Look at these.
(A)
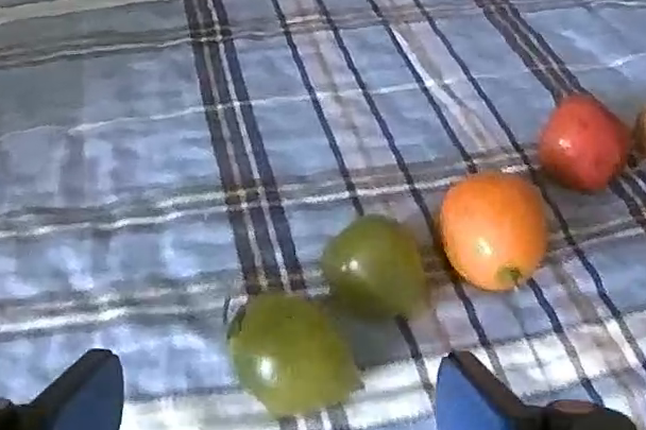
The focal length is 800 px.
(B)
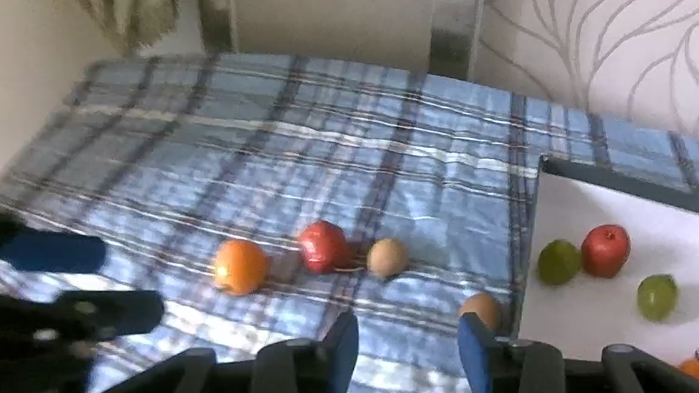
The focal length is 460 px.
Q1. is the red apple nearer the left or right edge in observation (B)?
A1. Right

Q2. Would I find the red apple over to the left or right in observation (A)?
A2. Right

